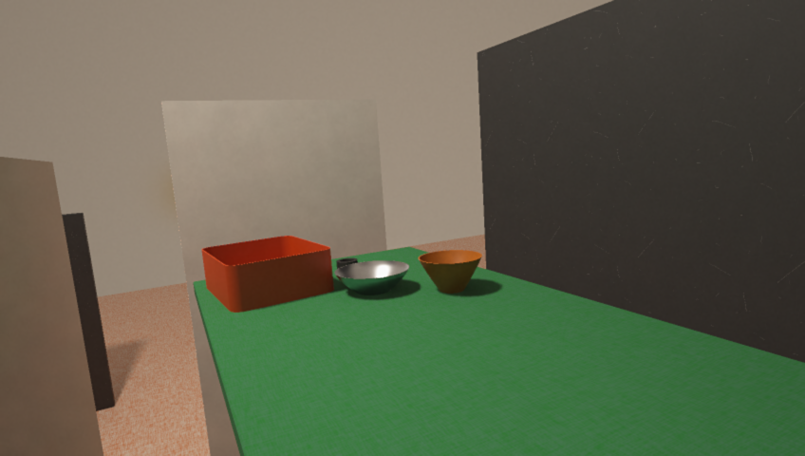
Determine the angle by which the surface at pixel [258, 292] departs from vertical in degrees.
0
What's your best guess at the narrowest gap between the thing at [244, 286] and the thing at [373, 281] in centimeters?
1.1
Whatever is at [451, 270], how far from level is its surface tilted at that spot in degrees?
63
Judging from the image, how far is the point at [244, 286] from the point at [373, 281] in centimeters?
21.8
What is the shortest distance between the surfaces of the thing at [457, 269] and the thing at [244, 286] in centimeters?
16.9
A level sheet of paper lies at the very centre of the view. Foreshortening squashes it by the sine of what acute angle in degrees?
8
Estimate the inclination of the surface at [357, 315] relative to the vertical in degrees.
90
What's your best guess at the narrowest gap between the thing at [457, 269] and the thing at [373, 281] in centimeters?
2.6
